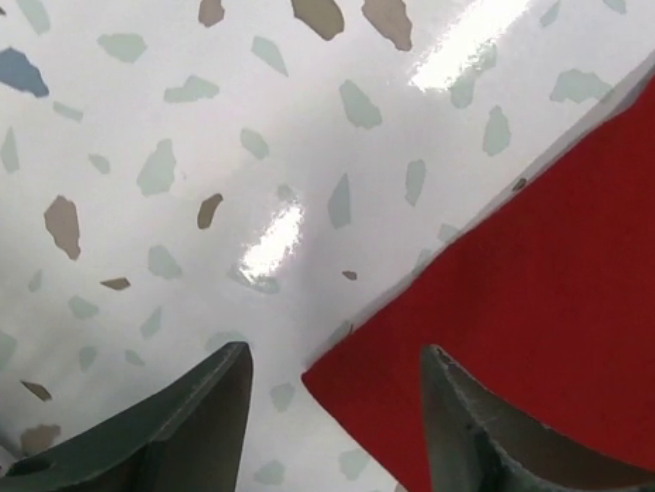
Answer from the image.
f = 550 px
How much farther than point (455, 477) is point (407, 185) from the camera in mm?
93 millimetres
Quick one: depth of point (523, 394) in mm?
195 millimetres
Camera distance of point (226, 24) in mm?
181 millimetres
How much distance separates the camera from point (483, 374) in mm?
195 millimetres
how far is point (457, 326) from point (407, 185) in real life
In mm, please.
53 millimetres
